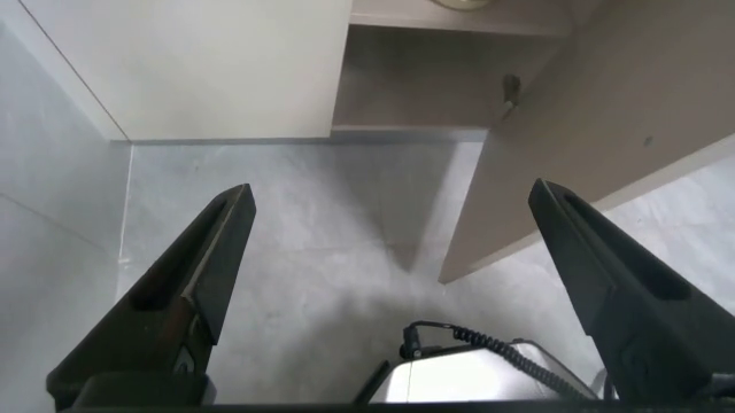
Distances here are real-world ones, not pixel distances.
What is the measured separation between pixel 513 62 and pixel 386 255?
0.51 m

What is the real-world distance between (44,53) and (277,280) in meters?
0.53

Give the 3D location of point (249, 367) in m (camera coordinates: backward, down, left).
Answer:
(-0.743, 0.323, 0.238)

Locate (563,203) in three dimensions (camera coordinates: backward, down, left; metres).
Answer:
(-0.114, -0.001, -0.061)

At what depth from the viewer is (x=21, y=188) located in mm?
478

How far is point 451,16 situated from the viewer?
54.9 centimetres

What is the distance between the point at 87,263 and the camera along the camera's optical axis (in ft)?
2.06

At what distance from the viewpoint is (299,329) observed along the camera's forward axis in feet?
2.55

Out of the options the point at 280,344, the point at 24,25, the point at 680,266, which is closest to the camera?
the point at 24,25

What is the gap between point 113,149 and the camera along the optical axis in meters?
0.71

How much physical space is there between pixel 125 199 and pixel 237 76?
391 millimetres

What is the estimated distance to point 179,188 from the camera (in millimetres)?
806

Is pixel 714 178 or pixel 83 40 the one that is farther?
pixel 714 178

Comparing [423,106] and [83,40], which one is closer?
[83,40]

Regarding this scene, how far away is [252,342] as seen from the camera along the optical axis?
755 mm

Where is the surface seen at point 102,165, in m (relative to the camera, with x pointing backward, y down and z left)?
(-0.679, -0.078, 0.491)

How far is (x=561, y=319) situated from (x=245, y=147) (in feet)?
2.82

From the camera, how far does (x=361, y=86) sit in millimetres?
813

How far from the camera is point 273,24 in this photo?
0.52m

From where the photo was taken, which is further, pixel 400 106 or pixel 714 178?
pixel 714 178

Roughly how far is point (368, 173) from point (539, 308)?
52.8 cm

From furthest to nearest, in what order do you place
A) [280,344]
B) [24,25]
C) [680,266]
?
[680,266] → [280,344] → [24,25]

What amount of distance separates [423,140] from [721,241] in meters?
0.91
